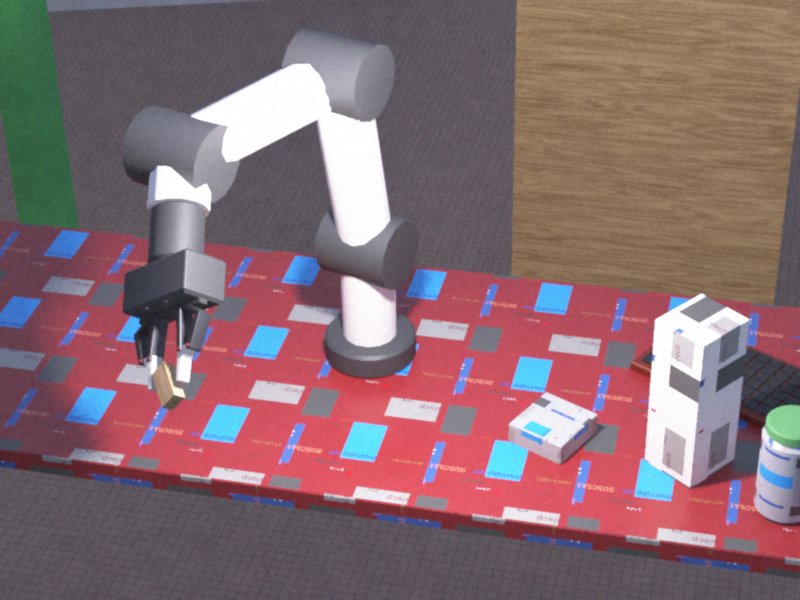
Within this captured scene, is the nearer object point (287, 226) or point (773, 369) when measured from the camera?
point (773, 369)

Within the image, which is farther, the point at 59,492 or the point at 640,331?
the point at 59,492

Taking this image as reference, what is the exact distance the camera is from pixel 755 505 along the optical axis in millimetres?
2031

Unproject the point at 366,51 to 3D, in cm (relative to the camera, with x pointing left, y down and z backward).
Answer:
(3.8, -28.4, -198.2)

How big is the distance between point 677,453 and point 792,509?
15.0cm

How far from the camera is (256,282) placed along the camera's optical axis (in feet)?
8.07

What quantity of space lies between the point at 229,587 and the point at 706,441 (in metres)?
1.46

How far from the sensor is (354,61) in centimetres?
197.8

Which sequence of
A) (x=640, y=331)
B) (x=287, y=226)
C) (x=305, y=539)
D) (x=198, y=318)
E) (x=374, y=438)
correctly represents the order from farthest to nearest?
(x=287, y=226) → (x=305, y=539) → (x=640, y=331) → (x=374, y=438) → (x=198, y=318)

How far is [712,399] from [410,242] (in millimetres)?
443

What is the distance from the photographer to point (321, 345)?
7.641 ft

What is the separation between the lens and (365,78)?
6.535 feet

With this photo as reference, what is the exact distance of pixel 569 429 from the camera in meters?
2.12

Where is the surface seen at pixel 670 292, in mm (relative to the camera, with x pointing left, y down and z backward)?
(-590, -16, -3785)

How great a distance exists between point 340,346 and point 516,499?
34.7cm

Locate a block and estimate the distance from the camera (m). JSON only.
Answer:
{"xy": [167, 386], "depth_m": 1.883}

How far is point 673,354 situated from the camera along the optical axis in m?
2.00

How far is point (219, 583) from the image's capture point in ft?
10.80
